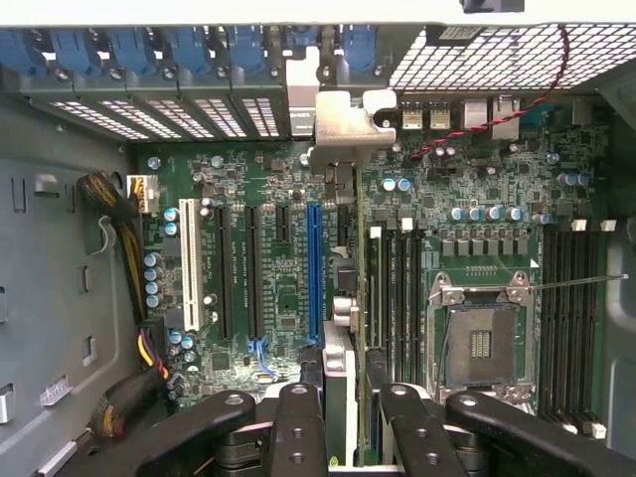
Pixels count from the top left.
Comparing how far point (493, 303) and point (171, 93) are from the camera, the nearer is point (171, 93).
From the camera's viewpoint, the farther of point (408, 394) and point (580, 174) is point (580, 174).
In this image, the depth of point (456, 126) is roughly 9.9 in.
